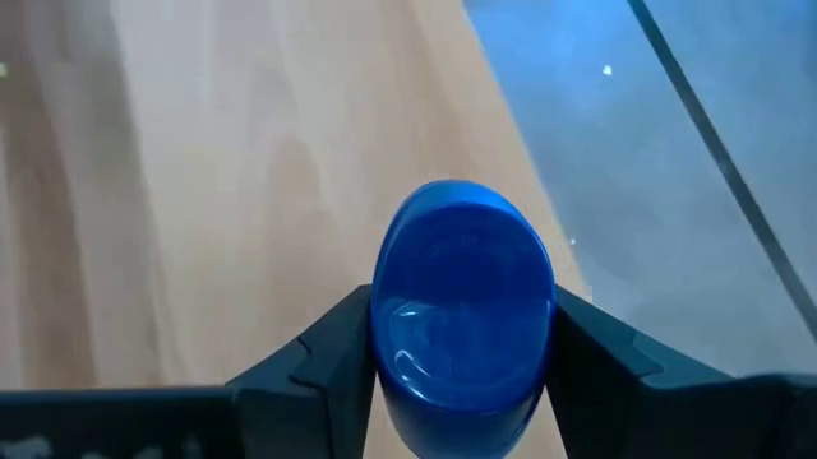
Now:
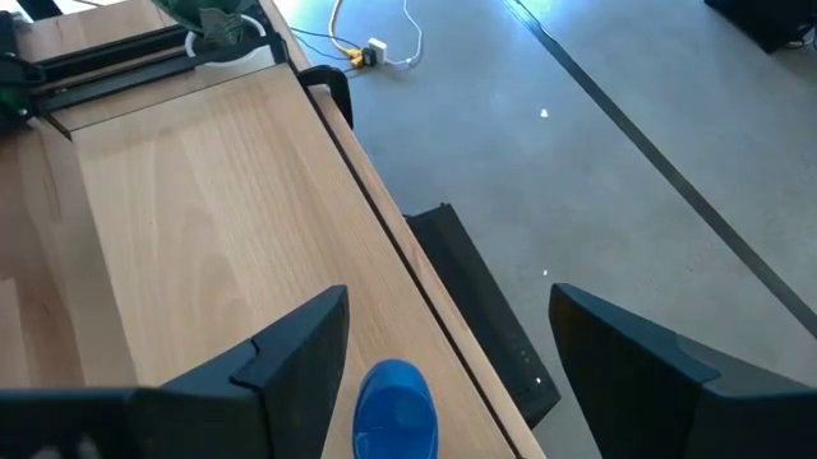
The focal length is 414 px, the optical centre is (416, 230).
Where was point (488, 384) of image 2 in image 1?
hidden
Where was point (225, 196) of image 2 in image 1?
[312, 59]
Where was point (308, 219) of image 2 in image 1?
[427, 117]
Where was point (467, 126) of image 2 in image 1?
[523, 69]
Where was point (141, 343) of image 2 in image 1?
[173, 246]
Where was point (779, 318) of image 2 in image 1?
[798, 336]
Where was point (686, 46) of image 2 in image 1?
[780, 27]
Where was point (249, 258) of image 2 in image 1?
[340, 154]
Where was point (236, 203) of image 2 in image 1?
[328, 72]
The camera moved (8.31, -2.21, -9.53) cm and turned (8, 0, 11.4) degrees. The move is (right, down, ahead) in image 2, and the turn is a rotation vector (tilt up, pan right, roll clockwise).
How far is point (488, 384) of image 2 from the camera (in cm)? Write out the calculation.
Same point in image 1: hidden, so can't triangulate
Depth ≈ 29.8 cm
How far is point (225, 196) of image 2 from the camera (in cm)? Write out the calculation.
Same point in image 1: (312, 59)
Lens distortion: small
Corrected for the turn = (312, 59) rotated by (-8, 0, -11.4) degrees = (292, 145)
Disparity in x = 292 − 225 = 67 px
Pixels from centre = 292 − 416 = -124 px
Depth = (focal length × move right − pixels from centre × move ahead) ÷ disparity = (414 × 8.31 − (-124) × (-9.53)) ÷ 67 = (3440.34 − 1181.72) ÷ 67 = 2258.62 ÷ 67 = 33.7 cm
